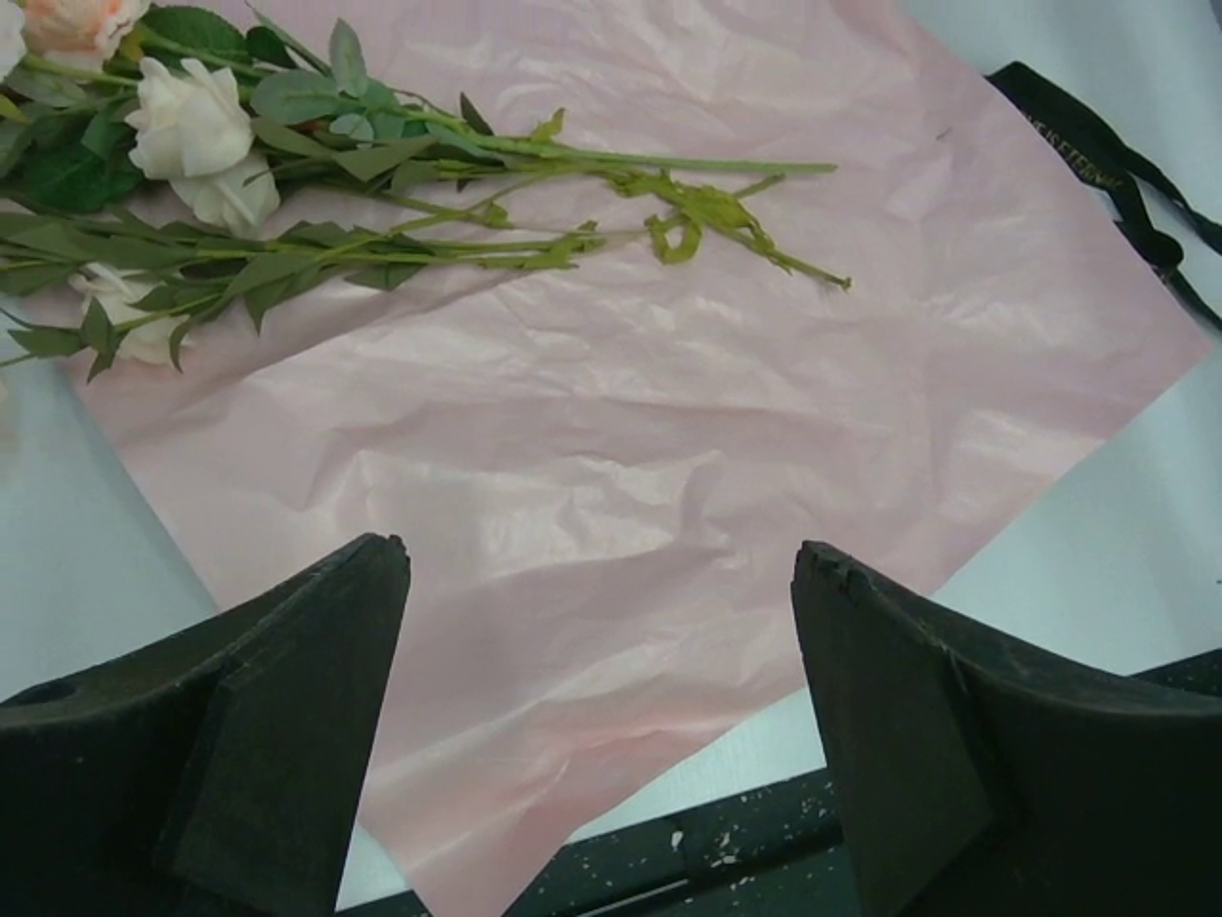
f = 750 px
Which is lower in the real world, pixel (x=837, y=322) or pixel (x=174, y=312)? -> Pixel (x=837, y=322).
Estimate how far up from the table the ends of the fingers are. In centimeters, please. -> 19.5 cm.
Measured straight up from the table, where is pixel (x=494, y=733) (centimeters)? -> 1.5 cm.
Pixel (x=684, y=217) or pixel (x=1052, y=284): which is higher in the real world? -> Pixel (x=1052, y=284).
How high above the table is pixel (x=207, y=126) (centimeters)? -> 7.4 cm.
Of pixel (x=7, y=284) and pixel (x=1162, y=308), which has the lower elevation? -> Pixel (x=7, y=284).
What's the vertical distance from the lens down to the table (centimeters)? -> 33.6 cm.
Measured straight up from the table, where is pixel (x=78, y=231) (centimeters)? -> 3.7 cm.
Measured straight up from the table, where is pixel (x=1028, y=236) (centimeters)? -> 3.1 cm.
